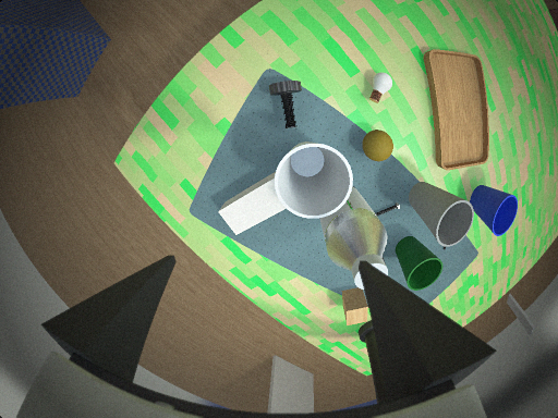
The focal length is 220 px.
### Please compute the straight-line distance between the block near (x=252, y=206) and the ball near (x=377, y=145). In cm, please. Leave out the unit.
17.7

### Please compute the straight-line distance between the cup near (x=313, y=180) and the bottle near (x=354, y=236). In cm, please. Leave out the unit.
11.6

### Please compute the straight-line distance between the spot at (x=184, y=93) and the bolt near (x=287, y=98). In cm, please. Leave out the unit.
14.8

